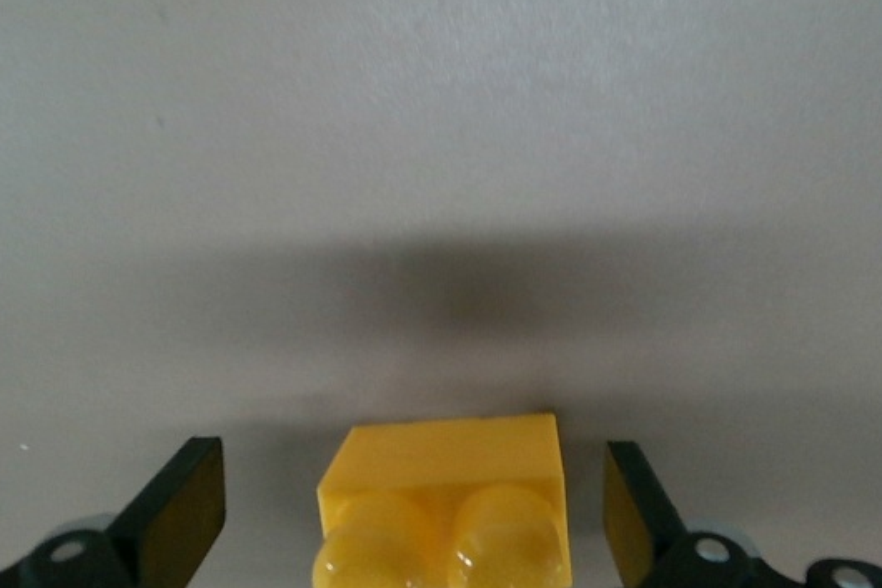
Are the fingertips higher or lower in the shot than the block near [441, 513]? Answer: Higher.
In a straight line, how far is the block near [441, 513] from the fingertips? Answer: 1.7 cm.
